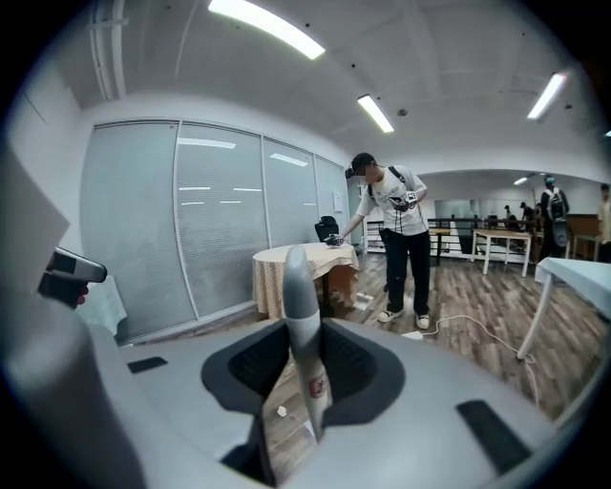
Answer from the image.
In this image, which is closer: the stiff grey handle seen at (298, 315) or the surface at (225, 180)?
stiff grey handle seen at (298, 315)
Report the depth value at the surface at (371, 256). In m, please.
3.886
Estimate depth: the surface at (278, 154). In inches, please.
77.9
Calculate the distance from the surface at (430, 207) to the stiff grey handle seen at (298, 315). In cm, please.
520.4
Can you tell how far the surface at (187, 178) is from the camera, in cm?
118.9
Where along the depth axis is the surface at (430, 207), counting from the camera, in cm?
350.1
